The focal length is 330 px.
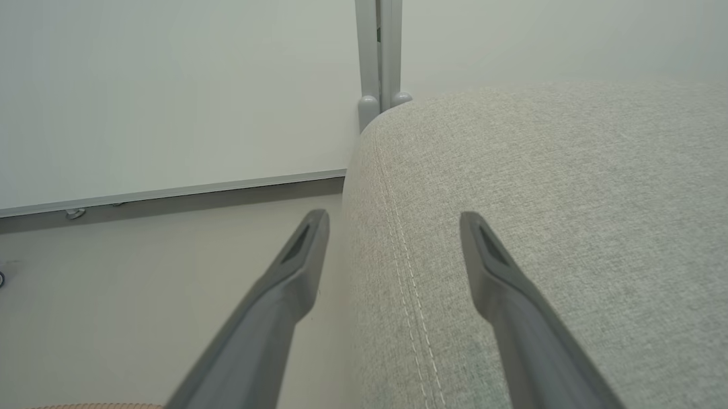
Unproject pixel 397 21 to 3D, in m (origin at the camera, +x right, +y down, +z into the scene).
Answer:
(0.056, -0.305, 0.535)

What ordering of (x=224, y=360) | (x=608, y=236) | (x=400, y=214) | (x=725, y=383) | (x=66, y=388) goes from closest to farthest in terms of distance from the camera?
1. (x=224, y=360)
2. (x=725, y=383)
3. (x=608, y=236)
4. (x=400, y=214)
5. (x=66, y=388)

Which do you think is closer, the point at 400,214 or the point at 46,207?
the point at 400,214

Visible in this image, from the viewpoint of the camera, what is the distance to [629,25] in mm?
563

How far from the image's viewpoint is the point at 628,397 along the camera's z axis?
0.11m

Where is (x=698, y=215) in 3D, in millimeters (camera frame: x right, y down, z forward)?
(180, 6, 163)

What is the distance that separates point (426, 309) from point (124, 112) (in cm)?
64.1

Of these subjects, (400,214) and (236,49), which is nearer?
(400,214)

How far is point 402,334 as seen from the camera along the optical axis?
0.574 feet

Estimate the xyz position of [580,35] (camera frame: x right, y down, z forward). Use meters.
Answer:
(0.401, -0.313, 0.571)

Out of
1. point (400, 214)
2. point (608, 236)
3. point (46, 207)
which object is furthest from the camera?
point (46, 207)

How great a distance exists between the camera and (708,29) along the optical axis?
0.57m

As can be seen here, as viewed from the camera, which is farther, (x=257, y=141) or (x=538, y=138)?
(x=257, y=141)

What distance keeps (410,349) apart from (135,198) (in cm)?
72.5

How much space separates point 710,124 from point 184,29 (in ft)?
2.12

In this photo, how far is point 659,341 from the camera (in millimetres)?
124

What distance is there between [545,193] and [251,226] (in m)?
0.61

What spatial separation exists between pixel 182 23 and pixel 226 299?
44.5cm

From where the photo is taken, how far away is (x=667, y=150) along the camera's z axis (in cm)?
20.6

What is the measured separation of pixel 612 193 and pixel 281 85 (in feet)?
1.75

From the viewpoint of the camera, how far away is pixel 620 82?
0.30m

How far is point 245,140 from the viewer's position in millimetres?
640

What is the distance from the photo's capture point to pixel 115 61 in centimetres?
52.4
